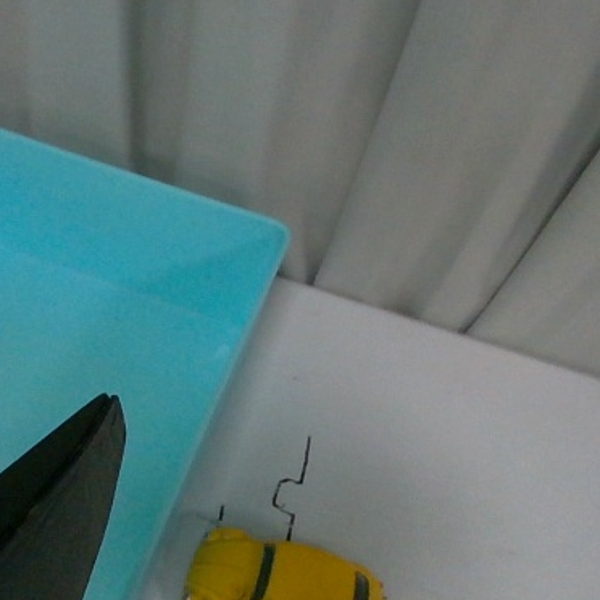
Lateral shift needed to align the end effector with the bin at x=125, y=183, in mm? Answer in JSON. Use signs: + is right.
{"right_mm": -127}
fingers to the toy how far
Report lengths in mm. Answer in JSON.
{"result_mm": 250}
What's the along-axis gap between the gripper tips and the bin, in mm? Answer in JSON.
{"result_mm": 296}
